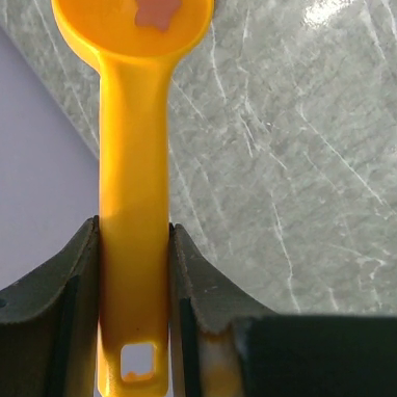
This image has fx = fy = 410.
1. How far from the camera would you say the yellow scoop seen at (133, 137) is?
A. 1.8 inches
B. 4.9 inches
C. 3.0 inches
B.
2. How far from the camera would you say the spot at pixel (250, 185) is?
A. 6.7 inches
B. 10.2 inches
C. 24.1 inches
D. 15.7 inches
D.
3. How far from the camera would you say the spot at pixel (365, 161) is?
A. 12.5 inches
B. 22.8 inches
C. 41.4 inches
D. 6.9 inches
A.
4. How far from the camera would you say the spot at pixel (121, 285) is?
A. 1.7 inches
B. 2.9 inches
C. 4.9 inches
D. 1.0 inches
C.
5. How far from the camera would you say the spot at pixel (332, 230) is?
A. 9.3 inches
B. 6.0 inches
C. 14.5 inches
C.
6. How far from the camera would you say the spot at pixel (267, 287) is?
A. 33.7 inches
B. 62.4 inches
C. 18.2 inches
C.
